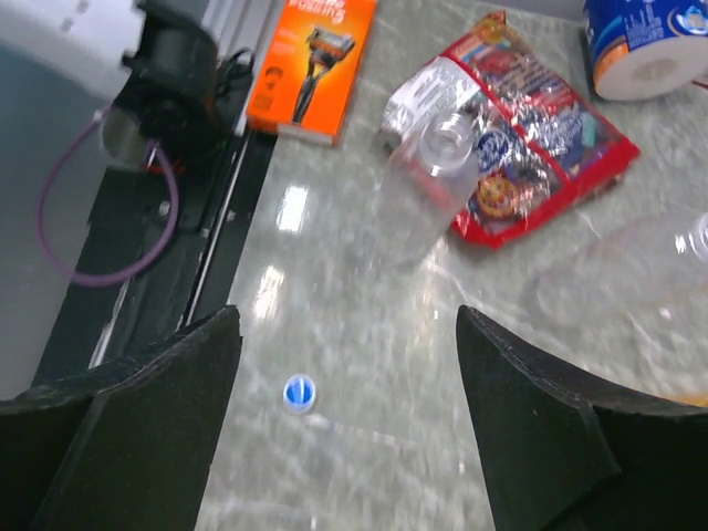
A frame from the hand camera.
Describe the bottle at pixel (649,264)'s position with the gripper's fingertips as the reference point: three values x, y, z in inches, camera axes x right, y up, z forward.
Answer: (7.7, 0.7, 5.3)
